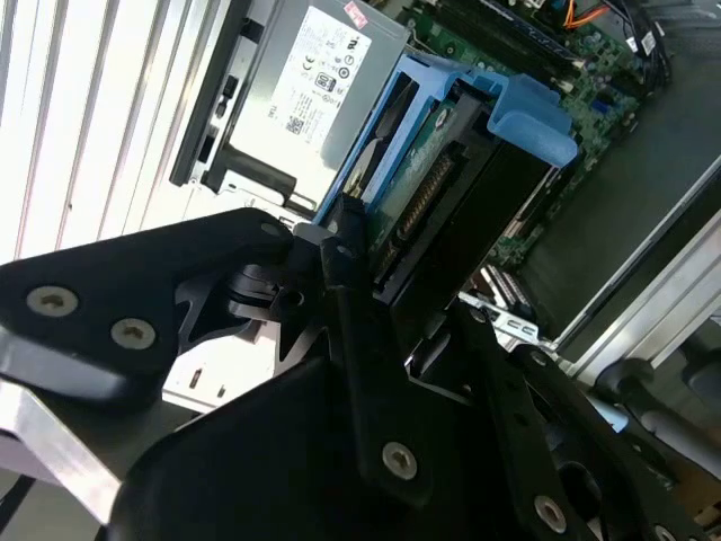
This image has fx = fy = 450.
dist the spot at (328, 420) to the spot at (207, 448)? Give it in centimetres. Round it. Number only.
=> 2
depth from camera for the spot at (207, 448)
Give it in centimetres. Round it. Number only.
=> 6
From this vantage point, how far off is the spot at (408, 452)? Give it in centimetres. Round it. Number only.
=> 7
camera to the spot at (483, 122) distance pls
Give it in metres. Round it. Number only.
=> 0.11
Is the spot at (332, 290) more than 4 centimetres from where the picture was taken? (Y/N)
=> Y
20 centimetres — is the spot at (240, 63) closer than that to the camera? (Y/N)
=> N
